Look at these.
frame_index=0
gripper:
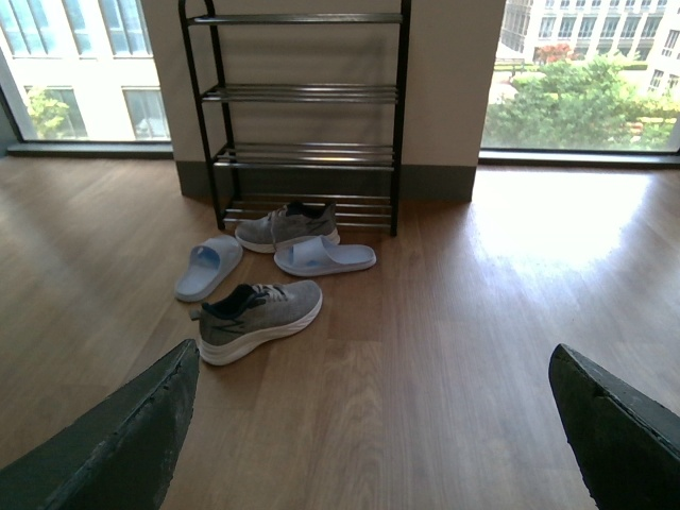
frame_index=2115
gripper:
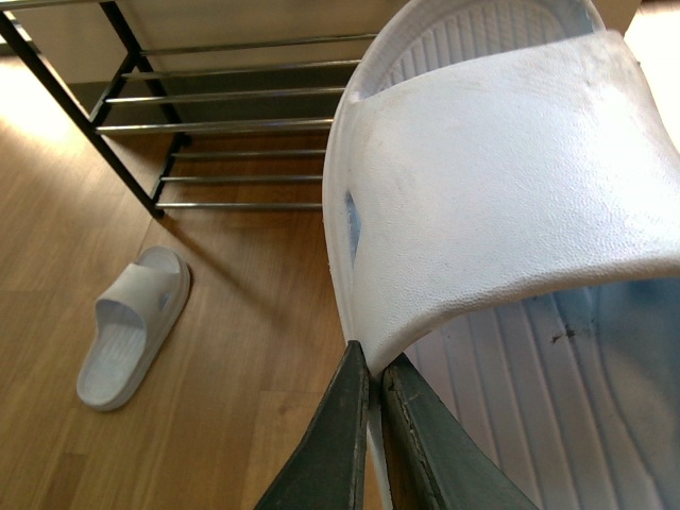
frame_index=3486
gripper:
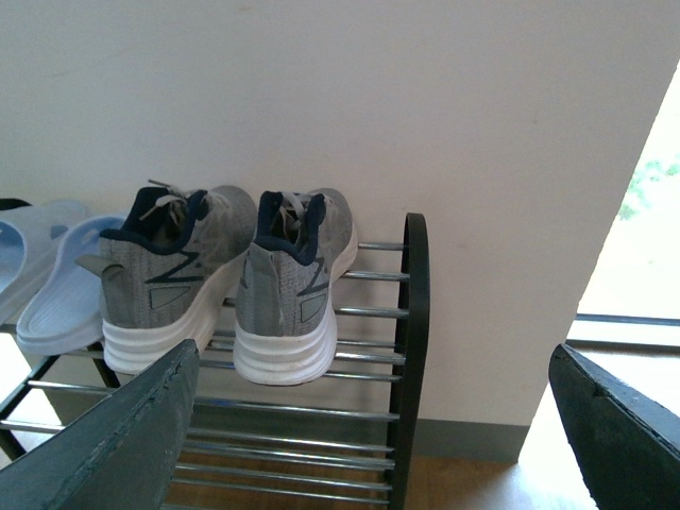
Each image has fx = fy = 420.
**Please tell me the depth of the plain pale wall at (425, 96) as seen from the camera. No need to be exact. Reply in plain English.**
The image puts the plain pale wall at (425, 96) at a depth of 0.5 metres.

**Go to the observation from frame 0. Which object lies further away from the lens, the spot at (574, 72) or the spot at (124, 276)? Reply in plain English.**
Of the two, the spot at (574, 72) and the spot at (124, 276), the farther is the spot at (574, 72).

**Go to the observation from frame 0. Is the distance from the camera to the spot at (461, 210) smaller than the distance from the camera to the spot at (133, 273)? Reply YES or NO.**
NO.

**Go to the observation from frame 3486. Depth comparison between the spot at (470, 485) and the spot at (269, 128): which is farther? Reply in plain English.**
Of the spot at (470, 485) and the spot at (269, 128), the more distant from the viewpoint is the spot at (470, 485).

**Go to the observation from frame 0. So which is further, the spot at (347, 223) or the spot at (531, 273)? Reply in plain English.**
Seen from the camera, of the spot at (347, 223) and the spot at (531, 273) the further one is the spot at (347, 223).

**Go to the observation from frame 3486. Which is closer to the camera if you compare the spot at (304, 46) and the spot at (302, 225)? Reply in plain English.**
From the camera's viewpoint, the closer of the spot at (304, 46) and the spot at (302, 225) is the spot at (302, 225).

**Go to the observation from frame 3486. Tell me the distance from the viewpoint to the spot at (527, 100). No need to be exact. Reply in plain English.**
The estimated depth of the spot at (527, 100) from the camera is 0.5 metres.

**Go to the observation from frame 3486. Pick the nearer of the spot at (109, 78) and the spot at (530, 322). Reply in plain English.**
Between the spot at (109, 78) and the spot at (530, 322), the one closer to the camera is the spot at (109, 78).

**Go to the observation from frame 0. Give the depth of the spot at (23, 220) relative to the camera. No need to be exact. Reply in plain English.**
The camera sees the spot at (23, 220) at a depth of 1.3 metres.

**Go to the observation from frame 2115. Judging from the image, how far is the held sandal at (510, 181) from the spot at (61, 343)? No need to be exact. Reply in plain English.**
The real-world distance between the held sandal at (510, 181) and the spot at (61, 343) is approximately 0.7 metres.

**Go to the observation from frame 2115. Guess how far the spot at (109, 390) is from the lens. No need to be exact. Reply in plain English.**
The spot at (109, 390) is at a depth of 0.6 metres.

